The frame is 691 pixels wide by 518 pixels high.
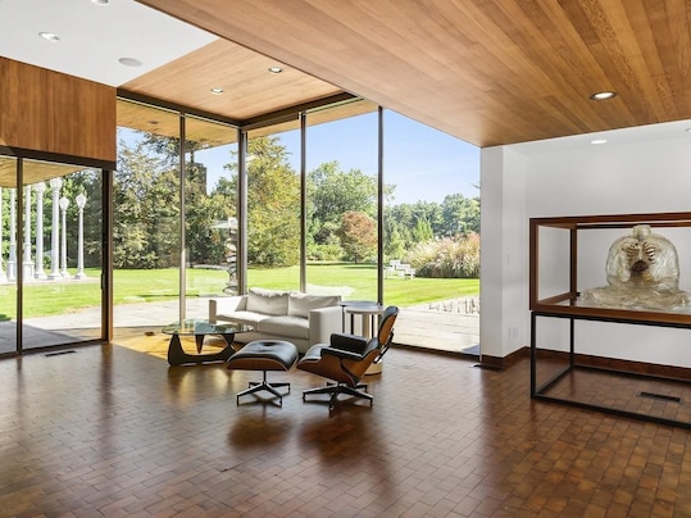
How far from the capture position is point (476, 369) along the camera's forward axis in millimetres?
5432

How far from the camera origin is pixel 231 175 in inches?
336

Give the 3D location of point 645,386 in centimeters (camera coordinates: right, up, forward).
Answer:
(303, -129, 476)

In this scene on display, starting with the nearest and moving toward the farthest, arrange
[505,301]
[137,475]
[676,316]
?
[137,475] < [676,316] < [505,301]

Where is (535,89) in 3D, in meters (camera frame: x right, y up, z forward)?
(1.42, 1.27, 3.51)

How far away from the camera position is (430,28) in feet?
8.43

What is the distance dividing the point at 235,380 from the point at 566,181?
4568mm

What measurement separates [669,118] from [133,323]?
745 centimetres

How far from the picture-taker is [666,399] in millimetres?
4344

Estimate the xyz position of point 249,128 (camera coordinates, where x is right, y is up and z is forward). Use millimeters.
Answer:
(-1746, 2362, 8549)

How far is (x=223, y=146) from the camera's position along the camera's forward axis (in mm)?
8511

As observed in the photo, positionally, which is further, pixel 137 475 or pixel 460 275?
pixel 460 275

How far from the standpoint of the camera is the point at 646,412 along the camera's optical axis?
402 centimetres

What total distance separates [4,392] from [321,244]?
4445 millimetres

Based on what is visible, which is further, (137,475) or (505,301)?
(505,301)

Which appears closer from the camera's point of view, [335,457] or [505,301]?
[335,457]

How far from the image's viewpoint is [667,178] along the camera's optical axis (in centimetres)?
511

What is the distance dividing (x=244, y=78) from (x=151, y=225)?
9.26 ft

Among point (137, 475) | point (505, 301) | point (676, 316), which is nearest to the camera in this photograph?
point (137, 475)

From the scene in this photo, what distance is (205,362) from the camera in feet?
18.7

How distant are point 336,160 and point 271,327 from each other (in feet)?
9.16

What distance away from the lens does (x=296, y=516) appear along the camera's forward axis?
2.46 m

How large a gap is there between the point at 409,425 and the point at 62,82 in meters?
6.20
